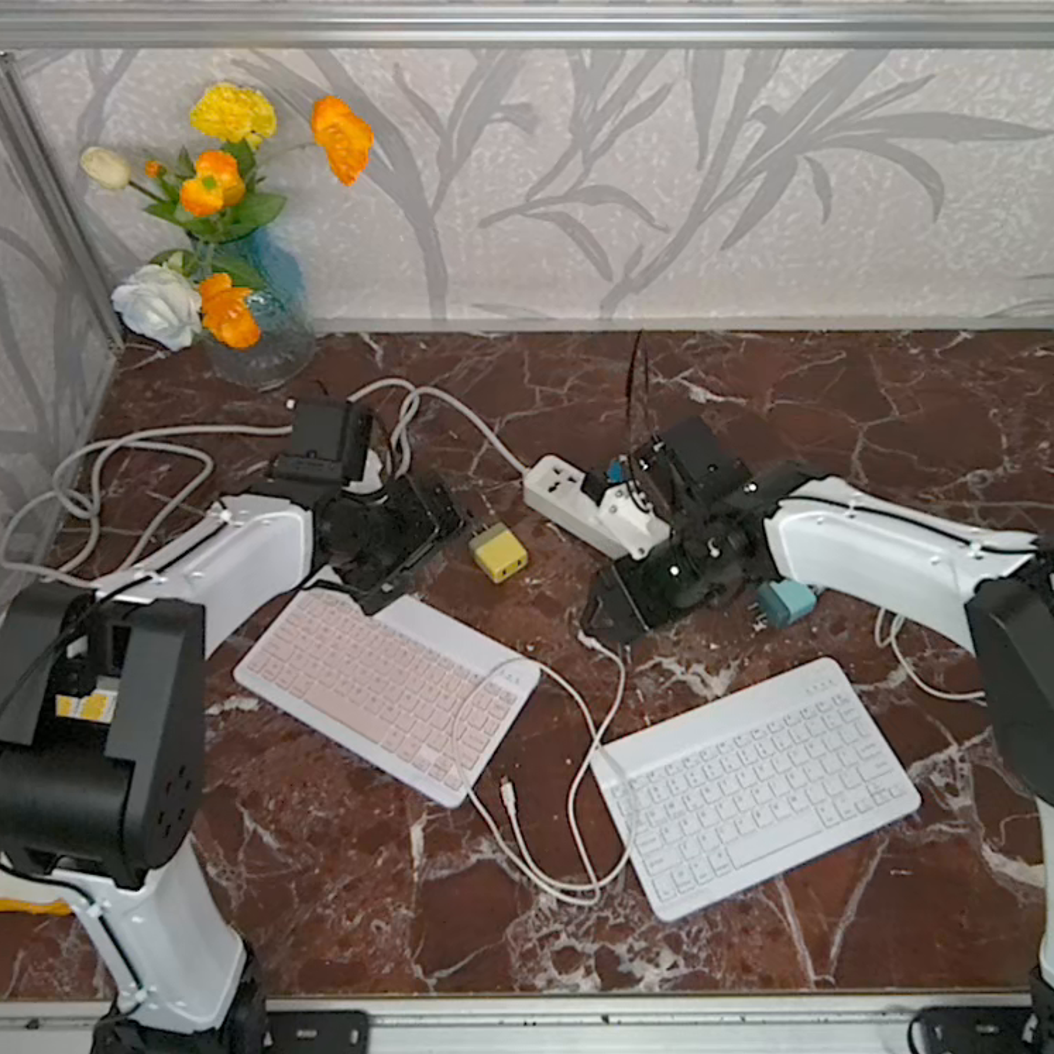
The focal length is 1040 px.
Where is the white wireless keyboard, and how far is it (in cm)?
(737, 792), 87.8 cm
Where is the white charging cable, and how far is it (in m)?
(896, 644), 0.953 m
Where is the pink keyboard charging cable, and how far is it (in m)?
(583, 900), 0.821 m
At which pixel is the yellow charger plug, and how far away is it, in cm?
(497, 549), 101.6 cm
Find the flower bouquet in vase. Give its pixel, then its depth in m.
(233, 294), 0.903 m
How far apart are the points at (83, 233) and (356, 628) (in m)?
0.546
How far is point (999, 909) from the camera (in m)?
0.826
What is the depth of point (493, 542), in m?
1.021
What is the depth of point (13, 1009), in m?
0.787
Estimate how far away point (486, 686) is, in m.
0.937
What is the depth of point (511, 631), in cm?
98.5
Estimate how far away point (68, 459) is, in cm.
111.7
